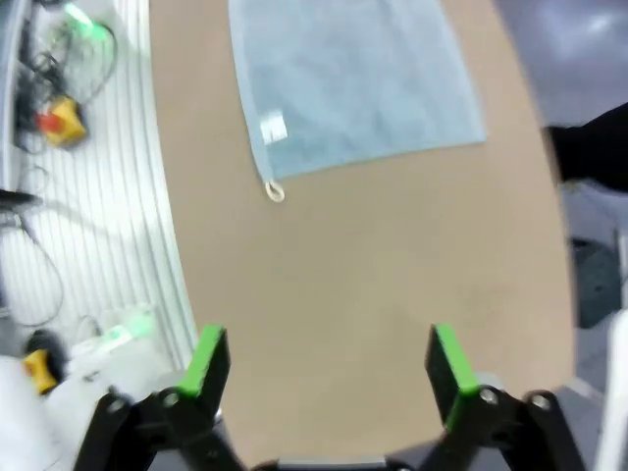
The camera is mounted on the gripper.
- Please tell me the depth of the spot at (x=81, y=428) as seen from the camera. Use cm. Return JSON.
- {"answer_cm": 33.8}
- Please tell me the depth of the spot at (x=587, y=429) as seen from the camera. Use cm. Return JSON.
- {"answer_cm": 144.9}
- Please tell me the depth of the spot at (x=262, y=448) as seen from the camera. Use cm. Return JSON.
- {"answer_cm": 48.2}
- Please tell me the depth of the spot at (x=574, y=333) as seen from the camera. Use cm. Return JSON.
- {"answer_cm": 50.2}
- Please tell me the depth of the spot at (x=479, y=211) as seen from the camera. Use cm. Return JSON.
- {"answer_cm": 48.9}
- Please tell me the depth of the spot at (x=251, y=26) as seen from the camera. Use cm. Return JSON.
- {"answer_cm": 47.5}
